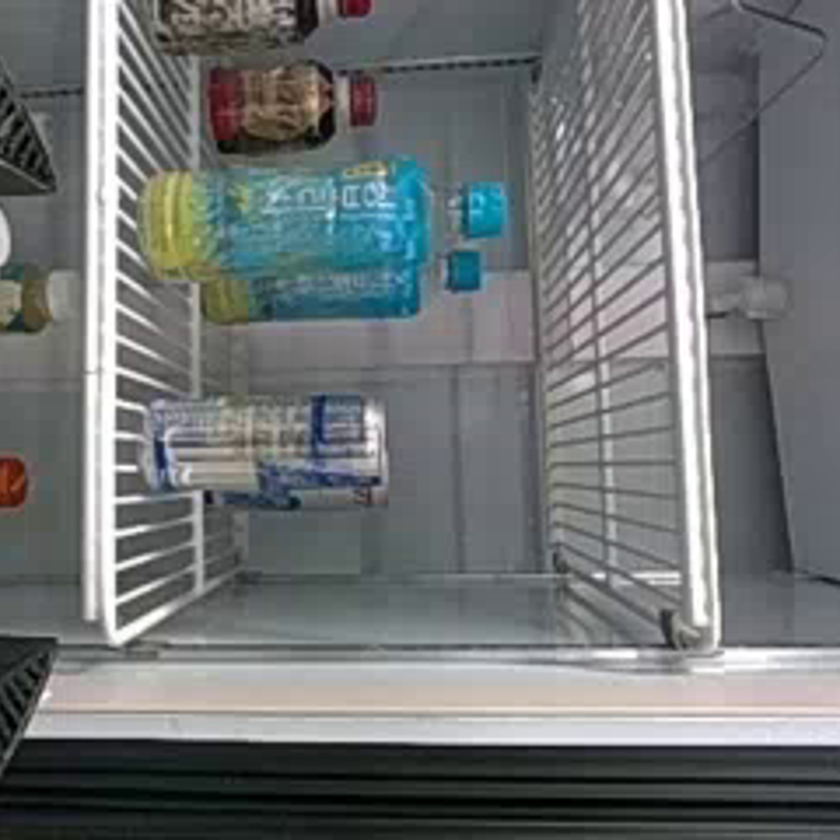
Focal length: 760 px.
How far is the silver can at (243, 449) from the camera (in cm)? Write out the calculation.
True size ~ 13.7 cm
Edges: (138, 449), (386, 449)
Apparent size = 386 - 138 = 248 px
Distance from the camera = focal length * true size / apparent size = 760 * 13.7 / 248 = 42.0 cm
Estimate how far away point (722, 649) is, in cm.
36.4
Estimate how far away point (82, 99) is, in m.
0.71
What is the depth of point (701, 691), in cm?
31.5
